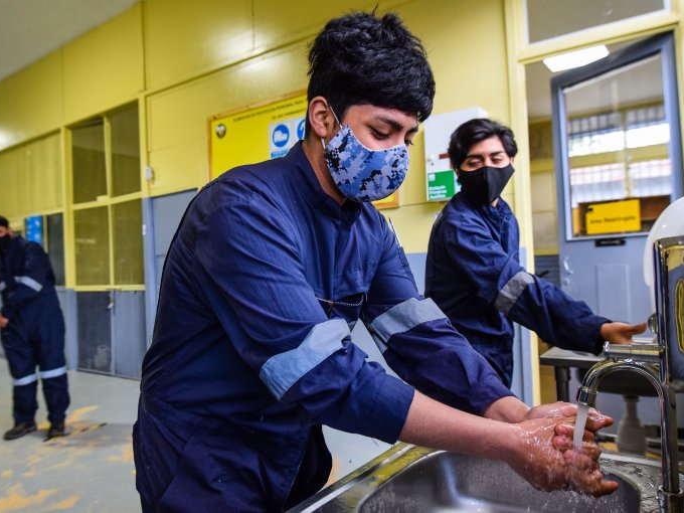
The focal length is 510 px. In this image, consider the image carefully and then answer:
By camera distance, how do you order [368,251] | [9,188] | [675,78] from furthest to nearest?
[9,188] > [675,78] > [368,251]

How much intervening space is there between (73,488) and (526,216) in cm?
279

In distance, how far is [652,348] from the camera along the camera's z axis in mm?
761

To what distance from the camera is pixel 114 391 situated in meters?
4.46

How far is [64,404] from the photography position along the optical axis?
3424 millimetres

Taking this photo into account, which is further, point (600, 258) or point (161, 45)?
point (161, 45)

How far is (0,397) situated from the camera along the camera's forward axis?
14.5 ft

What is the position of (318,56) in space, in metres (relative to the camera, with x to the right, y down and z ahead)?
(-0.05, -0.38, 0.97)

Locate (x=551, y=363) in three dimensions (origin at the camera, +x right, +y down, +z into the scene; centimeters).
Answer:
(83, 42, 204)

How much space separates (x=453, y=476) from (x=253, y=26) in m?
3.77

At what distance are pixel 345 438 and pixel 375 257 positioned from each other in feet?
7.38

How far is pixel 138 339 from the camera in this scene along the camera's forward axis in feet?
15.7

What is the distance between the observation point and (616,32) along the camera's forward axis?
8.77ft

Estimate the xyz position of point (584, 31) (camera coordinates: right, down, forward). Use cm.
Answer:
(130, -120, 276)

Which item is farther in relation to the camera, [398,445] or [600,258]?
[600,258]

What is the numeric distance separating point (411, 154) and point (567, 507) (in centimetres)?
247

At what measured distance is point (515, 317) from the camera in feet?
5.43

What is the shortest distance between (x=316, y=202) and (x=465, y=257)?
0.96 m

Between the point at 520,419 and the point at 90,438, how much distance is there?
10.5 feet

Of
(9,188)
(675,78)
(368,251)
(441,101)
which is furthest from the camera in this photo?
(9,188)

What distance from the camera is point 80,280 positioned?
549 cm

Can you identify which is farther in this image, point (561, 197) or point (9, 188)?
point (9, 188)

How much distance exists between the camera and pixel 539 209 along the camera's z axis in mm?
7073
